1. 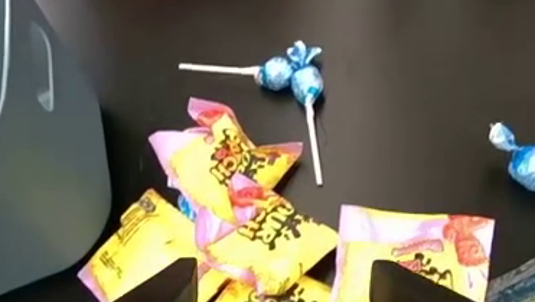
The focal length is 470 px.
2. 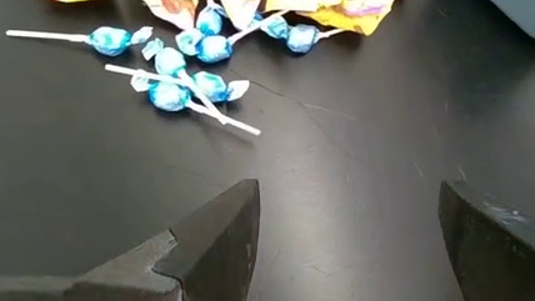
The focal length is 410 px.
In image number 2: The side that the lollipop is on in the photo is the left.
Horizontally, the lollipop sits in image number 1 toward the right.
